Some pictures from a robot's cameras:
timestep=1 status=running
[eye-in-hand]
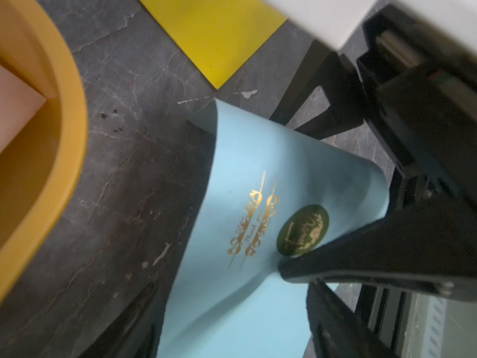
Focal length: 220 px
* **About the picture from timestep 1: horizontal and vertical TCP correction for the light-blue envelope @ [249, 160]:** Right 0.6 cm, up 5.1 cm.
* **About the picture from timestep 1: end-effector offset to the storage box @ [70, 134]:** Left 4.5 cm, up 6.9 cm, back 0.5 cm.
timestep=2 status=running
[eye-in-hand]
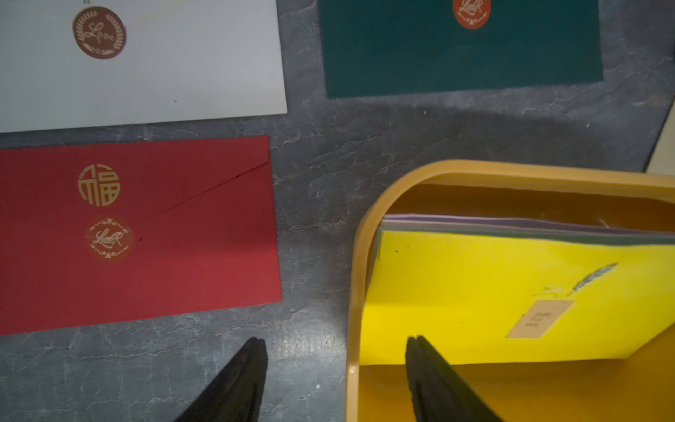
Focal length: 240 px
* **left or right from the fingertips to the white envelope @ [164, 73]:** Left.
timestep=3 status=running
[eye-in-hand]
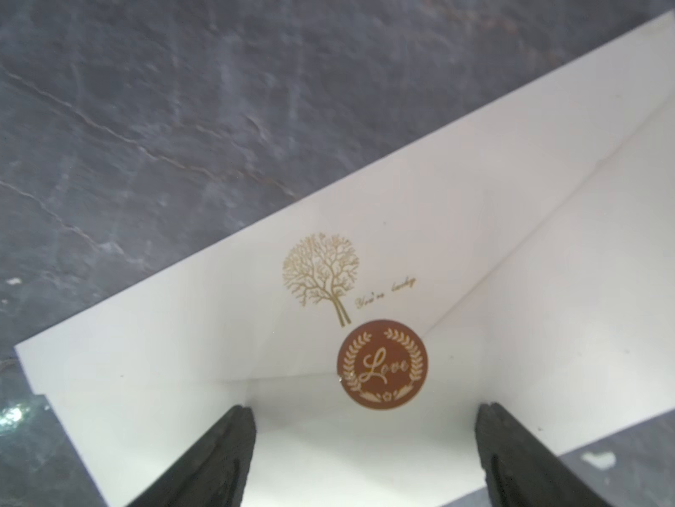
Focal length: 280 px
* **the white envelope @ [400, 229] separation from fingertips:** 6.0 cm.
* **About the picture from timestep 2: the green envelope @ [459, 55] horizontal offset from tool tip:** Right 9.2 cm.
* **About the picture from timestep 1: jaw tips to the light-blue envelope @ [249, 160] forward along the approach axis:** 1.6 cm.
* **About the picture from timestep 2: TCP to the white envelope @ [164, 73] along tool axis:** 11.4 cm.
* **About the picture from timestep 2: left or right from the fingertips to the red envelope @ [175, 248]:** Left.
